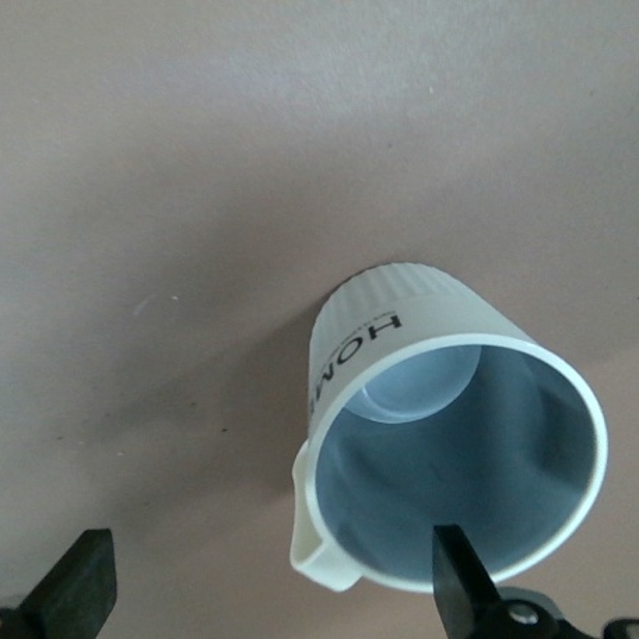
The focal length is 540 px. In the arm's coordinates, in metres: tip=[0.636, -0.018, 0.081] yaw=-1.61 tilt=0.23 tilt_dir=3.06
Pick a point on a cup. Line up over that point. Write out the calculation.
Cup: at (448, 448)
Spot straight below the gripper: (286, 407)
Gap right in the image: about 0.065 m
Gap up in the image: about -0.002 m
Image right, in the arm's axes = (cos(yaw), sin(yaw)) = (cos(-1.61), sin(-1.61)) = (-0.039, -0.999)
Image up, in the arm's axes = (-sin(yaw), cos(yaw)) = (0.999, -0.039)
Move = gap right * image right + gap up * image up = 0.065 * (-0.039, -0.999) + (-0.002) * (0.999, -0.039) = (-0.005, -0.065) m
Goal = tip + move = (0.636, -0.018) + (-0.005, -0.065) = (0.631, -0.083) m
Distance to move = sqrt((-0.005)^2 + (-0.065)^2) = 0.065 m
Lined up to begin with (within 0.02 m)? 0.065 >= 0.02, so no
